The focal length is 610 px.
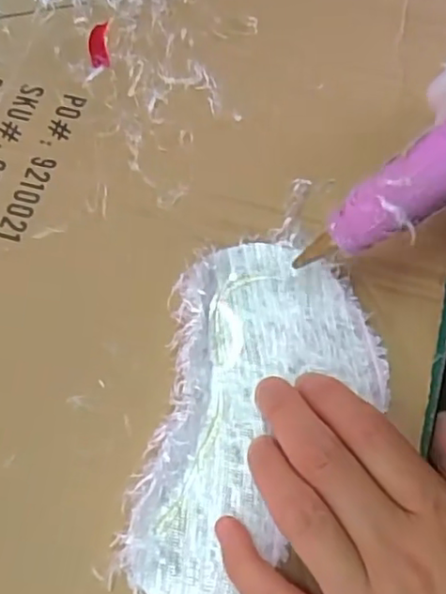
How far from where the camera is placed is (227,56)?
0.322 m

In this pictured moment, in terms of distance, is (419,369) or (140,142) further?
(140,142)

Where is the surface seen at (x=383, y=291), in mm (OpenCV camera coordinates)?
(72, -3, 271)

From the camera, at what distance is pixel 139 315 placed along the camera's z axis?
0.272 m

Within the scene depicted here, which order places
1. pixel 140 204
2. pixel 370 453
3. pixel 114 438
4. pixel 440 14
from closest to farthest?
pixel 370 453 < pixel 114 438 < pixel 140 204 < pixel 440 14

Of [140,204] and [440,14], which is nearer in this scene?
[140,204]

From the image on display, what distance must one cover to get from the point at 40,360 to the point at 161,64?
6.60 inches

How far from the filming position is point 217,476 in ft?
0.815

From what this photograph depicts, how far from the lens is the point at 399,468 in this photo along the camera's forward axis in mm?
215

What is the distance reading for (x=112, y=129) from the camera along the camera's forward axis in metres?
0.307

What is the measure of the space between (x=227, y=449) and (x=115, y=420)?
4.8cm

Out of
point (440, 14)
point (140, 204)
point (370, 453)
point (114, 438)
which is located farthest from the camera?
point (440, 14)

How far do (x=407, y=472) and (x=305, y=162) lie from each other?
0.153 meters

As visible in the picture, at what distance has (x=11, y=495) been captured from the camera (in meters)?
0.249

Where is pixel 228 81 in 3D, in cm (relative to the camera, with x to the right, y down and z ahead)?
(0.3, -11.4, 31.3)

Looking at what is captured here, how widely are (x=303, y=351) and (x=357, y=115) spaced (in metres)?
0.127

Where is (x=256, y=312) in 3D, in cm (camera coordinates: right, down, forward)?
(1.5, 0.6, 27.0)

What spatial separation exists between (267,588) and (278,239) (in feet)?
0.449

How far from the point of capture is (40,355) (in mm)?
267

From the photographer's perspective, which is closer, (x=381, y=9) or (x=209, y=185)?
(x=209, y=185)

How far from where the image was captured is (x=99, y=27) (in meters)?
0.328

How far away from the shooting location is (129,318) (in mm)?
272
